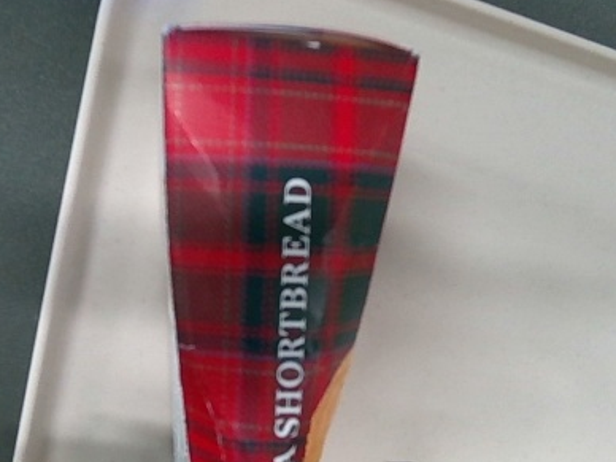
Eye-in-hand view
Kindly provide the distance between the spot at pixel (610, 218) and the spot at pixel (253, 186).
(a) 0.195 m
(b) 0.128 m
a
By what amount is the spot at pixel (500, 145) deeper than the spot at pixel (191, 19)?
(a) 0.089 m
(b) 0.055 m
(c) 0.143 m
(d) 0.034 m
d
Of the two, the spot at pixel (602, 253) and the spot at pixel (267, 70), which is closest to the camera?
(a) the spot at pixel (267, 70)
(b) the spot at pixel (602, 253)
a
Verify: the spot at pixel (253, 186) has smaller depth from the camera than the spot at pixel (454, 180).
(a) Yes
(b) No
a
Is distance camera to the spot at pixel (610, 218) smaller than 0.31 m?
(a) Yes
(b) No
a
